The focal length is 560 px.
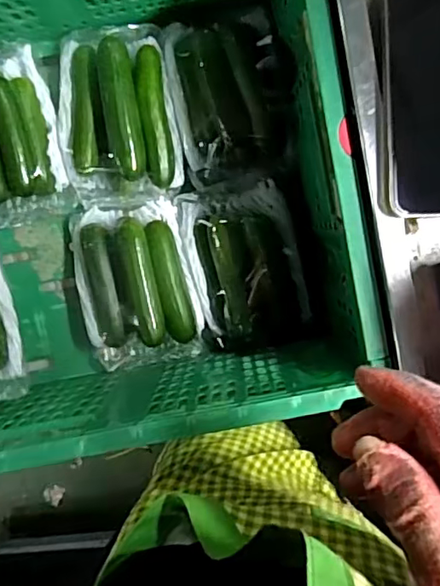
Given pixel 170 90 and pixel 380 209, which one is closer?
pixel 380 209

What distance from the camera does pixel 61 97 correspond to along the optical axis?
0.566 m

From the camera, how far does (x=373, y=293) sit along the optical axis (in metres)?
0.408

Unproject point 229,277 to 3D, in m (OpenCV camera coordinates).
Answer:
(0.010, -0.016, 0.564)

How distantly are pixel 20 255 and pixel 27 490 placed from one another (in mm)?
825

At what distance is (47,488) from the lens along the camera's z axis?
127.7 cm

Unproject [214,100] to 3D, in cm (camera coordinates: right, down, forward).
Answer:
(-0.5, -19.3, 55.1)

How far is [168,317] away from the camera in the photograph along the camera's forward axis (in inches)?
22.72

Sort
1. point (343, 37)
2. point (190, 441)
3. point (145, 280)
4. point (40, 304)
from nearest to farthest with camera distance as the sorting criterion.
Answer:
1. point (343, 37)
2. point (190, 441)
3. point (145, 280)
4. point (40, 304)

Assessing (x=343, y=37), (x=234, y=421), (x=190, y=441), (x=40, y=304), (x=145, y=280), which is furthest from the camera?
(x=40, y=304)

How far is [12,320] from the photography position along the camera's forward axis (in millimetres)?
544

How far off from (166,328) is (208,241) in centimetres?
9.9

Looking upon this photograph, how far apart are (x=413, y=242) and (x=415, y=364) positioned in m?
0.089

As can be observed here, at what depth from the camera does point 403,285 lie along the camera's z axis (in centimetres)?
39.4

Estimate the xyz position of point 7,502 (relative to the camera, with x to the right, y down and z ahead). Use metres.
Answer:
(-0.473, 0.468, 1.297)

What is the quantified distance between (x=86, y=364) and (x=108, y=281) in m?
0.110

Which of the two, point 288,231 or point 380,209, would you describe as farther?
point 288,231

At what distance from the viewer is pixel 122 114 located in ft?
1.748

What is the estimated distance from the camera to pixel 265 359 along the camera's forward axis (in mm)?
545

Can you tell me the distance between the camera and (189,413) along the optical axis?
0.429 m

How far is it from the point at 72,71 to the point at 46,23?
0.182 feet

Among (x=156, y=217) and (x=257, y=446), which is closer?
(x=257, y=446)

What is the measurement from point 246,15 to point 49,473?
107.0 centimetres
